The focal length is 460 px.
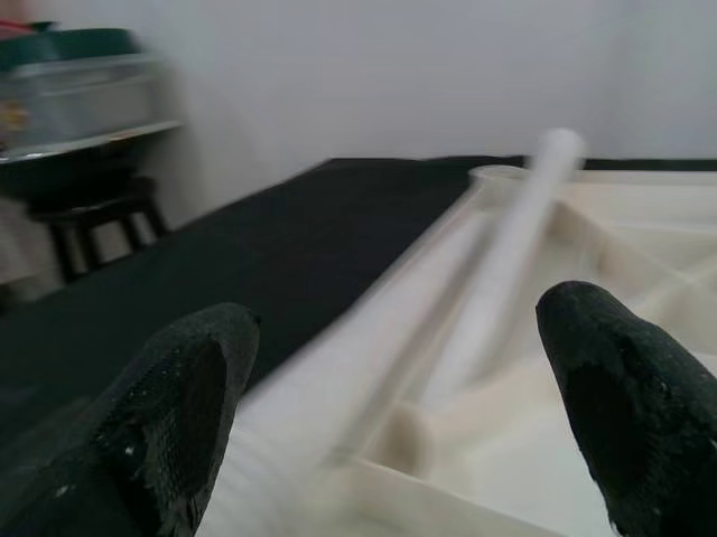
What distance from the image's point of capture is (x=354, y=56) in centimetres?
77.8

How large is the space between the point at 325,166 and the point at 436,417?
2.114ft

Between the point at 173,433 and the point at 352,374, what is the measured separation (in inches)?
4.94

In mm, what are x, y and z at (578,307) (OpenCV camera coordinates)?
(41, 7, 86)

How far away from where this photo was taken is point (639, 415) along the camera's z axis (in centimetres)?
6.6

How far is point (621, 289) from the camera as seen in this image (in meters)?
0.275

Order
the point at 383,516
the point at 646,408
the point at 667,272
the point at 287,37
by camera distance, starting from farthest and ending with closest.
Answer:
1. the point at 287,37
2. the point at 667,272
3. the point at 383,516
4. the point at 646,408

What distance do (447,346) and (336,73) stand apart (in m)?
0.695

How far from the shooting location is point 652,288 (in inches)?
10.39

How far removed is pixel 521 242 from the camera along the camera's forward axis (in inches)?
12.03

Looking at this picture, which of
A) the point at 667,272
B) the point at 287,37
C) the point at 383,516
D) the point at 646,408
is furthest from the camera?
the point at 287,37

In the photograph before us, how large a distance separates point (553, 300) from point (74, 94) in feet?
3.231

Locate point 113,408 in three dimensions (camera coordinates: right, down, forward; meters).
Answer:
(-0.034, 0.019, 0.062)

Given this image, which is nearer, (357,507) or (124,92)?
(357,507)

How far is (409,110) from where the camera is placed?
2.569 ft

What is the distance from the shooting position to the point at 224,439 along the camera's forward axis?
0.083 metres

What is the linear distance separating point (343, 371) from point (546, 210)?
238 millimetres

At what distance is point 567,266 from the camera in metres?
0.309

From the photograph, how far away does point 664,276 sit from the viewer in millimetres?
272

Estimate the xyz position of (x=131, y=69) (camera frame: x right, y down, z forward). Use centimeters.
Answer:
(-44.6, -38.6, 88.2)

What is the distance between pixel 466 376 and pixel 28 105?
3.163 ft

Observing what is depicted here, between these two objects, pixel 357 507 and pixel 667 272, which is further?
pixel 667 272

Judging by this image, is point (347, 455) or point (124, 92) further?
point (124, 92)
